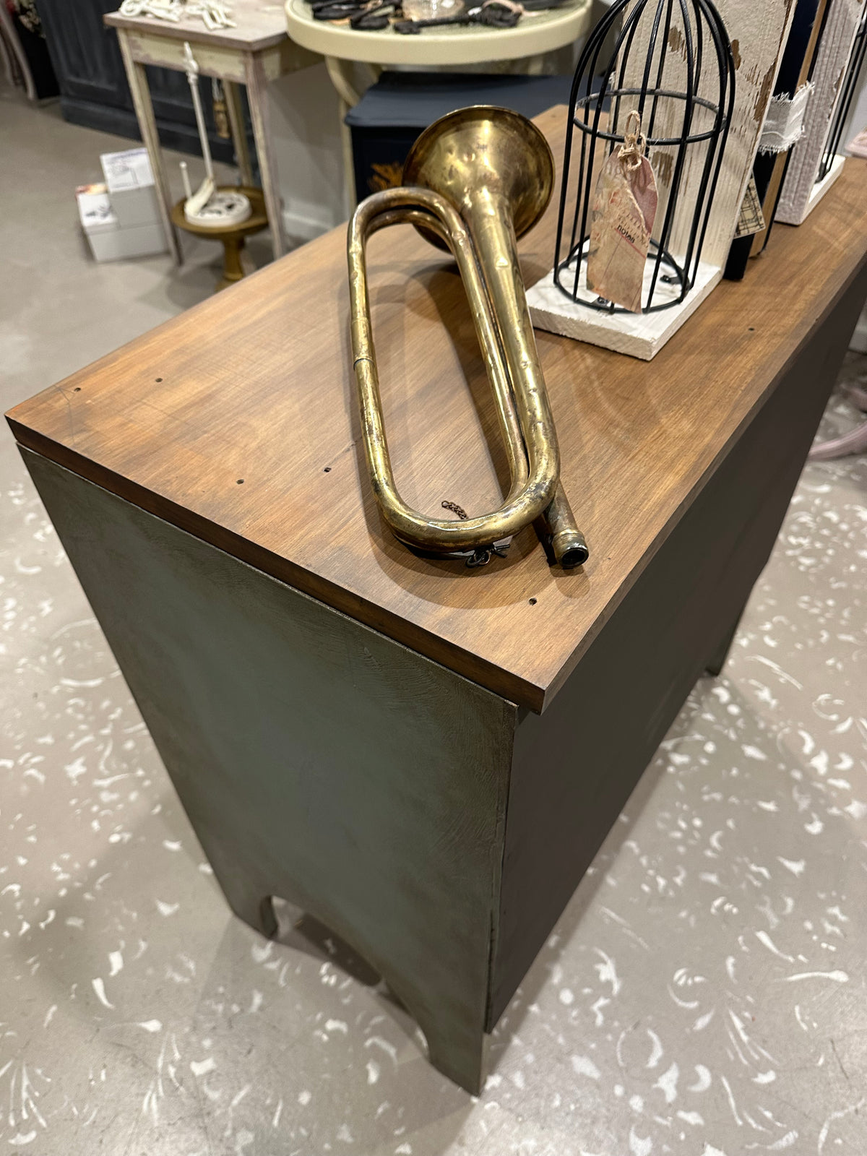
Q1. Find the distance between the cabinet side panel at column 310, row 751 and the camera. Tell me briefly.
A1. 989 millimeters from the camera.

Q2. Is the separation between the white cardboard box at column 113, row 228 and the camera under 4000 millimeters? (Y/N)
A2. Y

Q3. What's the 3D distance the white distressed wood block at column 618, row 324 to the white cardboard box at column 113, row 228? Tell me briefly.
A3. That's roughly 2069 millimeters.

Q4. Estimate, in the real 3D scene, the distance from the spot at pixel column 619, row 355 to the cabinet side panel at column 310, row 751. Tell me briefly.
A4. About 418 millimeters apart.

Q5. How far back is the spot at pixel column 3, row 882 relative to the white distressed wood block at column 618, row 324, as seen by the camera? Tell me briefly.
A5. I'd say 482 millimeters.

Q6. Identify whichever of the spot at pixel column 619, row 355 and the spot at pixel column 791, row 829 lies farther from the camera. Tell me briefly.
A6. The farther one is the spot at pixel column 791, row 829.

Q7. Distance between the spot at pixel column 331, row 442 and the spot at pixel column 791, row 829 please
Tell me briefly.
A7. Roughly 915 millimeters.

